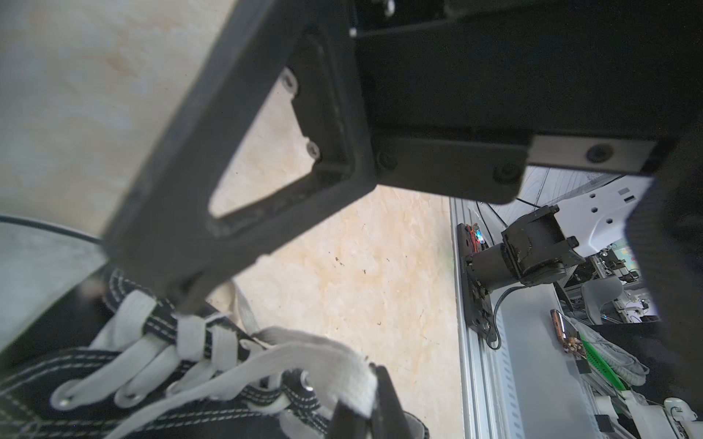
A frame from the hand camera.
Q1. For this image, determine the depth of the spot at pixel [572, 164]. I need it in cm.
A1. Approximately 6.5 cm.

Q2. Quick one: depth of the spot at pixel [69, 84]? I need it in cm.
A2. Roughly 15.4 cm from the viewpoint.

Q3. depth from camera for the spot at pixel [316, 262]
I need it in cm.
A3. 22.2 cm.

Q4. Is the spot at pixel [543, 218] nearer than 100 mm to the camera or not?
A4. no

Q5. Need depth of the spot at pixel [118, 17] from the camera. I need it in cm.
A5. 19.4 cm.

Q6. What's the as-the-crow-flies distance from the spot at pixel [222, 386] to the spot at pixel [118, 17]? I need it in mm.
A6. Best guess: 271 mm.

